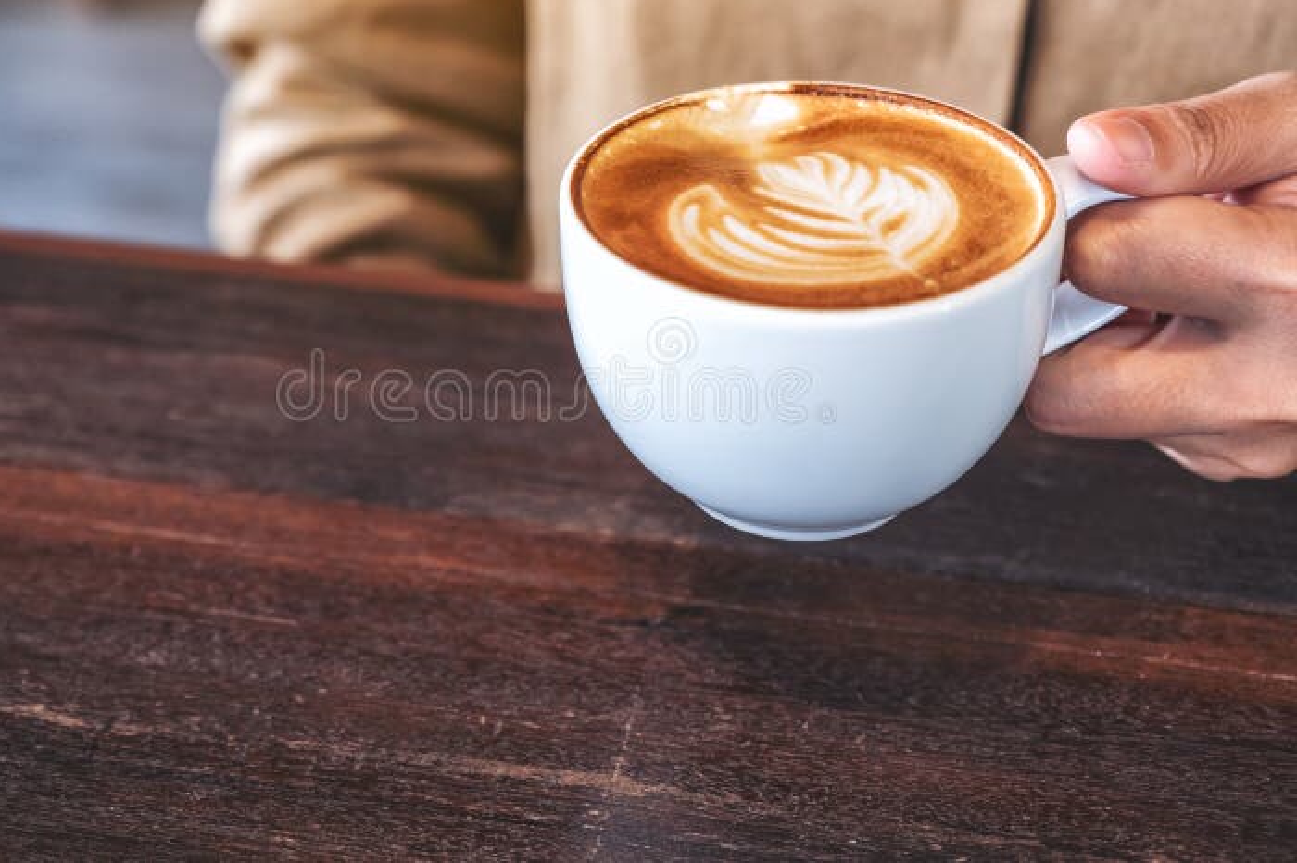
Along the camera's viewing axis, the cup handle at pixel (1066, 295) is 49 centimeters out.
The distance from the camera to the cup rim at pixel (797, 310) comes out to 41 centimeters.
As the crow flies, the cup handle at pixel (1066, 295) to the cup rim at pixel (797, 310) is 10 centimeters.
In this photo, of the point at (384, 312) and the white coffee cup at pixel (816, 373), the more distant one is the point at (384, 312).
In the real scene, the point at (699, 243) and the white coffee cup at pixel (816, 373) are separated by 5 centimeters, point to point.
The point at (47, 663) sits 45 centimeters from the camera.
Seen from the camera, the point at (82, 399) lies at a depth of 54 centimeters.
The camera is separated from the point at (699, 243) by 45 centimeters.
